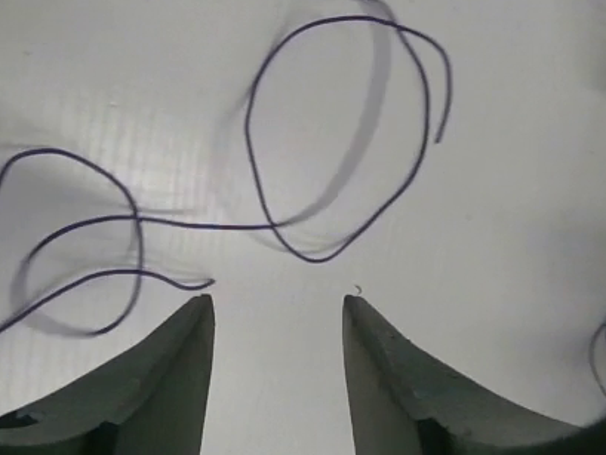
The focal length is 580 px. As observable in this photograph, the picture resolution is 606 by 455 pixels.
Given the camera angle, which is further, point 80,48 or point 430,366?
point 80,48

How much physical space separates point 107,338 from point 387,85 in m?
0.178

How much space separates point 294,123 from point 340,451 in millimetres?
179

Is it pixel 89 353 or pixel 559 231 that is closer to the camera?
pixel 89 353

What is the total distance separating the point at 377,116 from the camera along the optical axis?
285mm

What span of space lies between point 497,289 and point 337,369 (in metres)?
0.119

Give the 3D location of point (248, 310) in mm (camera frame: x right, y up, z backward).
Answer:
(-28, -39, -266)

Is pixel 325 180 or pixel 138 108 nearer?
pixel 138 108

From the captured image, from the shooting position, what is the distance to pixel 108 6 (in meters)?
0.214

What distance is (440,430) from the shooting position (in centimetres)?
6.5

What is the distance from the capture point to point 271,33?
0.820 ft

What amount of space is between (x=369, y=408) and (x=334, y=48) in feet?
0.671

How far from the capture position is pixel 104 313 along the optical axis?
232 mm

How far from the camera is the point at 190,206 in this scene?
0.243 meters

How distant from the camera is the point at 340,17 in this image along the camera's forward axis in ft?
0.873

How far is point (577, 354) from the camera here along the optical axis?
15.98 inches

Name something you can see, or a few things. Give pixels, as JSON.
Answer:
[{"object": "single dark wire", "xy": [199, 226]}]

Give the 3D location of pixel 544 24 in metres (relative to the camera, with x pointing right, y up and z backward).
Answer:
(0.137, 0.116, -0.336)
